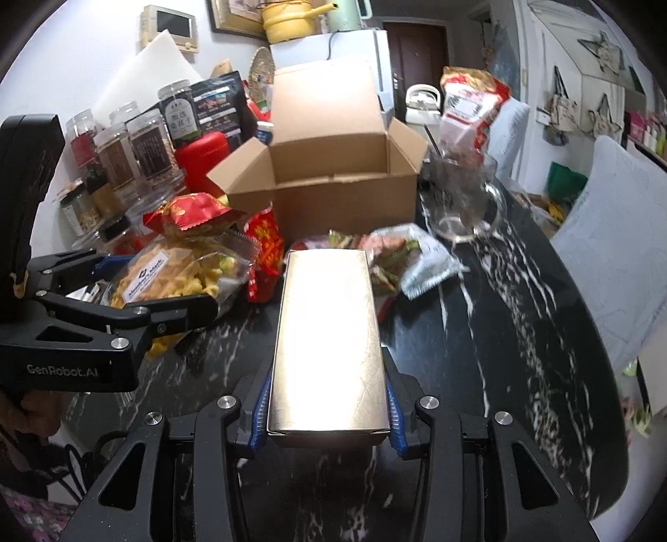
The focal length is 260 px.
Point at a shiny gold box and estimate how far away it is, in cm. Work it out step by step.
Position in the image: (329, 334)
Endpoints: (275, 348), (380, 347)
Span in pixels = √((380 − 275)² + (348 − 347)²) = 105 px
Actual span ≈ 4.2 cm
Depth = focal length × actual span ÷ span in pixels = 260 × 4.2 ÷ 105 = 10.4 cm
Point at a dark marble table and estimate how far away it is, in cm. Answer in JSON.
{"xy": [500, 334], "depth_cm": 20.0}
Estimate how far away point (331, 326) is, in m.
0.10
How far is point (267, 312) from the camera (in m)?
0.26
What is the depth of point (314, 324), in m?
0.11
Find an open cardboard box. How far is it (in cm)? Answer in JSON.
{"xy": [334, 184], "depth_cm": 26.8}
